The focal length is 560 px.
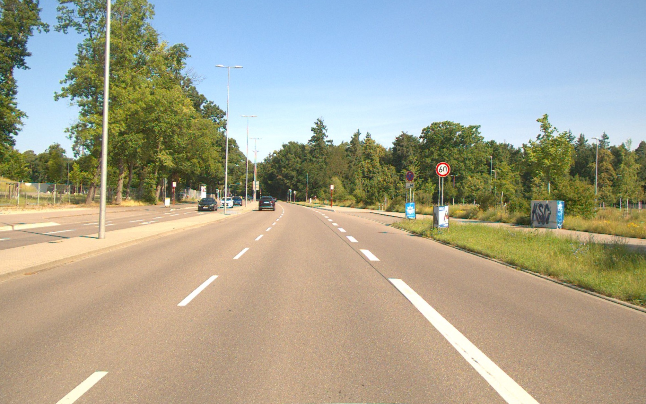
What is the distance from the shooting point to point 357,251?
16.1 m

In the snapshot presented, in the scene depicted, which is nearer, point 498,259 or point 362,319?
point 362,319

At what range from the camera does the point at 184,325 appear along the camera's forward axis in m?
6.74

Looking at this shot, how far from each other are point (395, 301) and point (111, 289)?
4.60 meters

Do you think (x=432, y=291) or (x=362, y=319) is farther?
(x=432, y=291)

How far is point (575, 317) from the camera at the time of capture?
7663mm

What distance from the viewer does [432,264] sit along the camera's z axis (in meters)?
13.5

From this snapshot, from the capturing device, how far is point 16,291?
8.95 meters

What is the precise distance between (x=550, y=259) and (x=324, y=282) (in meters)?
5.90

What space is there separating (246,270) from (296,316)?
453 centimetres

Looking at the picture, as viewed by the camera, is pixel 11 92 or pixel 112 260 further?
pixel 11 92

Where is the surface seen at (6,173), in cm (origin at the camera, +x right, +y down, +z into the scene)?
(-3333, -280, 5923)

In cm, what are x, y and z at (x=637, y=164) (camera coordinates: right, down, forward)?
(3109, -352, 5493)

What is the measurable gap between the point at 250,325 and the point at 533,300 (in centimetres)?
477

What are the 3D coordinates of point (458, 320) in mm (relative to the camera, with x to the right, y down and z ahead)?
(1758, 1459, 7246)

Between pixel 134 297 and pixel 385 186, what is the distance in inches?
2818

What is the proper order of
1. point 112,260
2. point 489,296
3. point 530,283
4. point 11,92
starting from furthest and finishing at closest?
point 11,92, point 112,260, point 530,283, point 489,296

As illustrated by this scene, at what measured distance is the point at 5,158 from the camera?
168 feet

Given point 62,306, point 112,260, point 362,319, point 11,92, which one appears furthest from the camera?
point 11,92

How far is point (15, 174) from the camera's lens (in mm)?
59915

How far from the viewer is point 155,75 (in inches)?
2743

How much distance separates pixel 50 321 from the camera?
695 cm

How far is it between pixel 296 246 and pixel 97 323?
35.2 ft
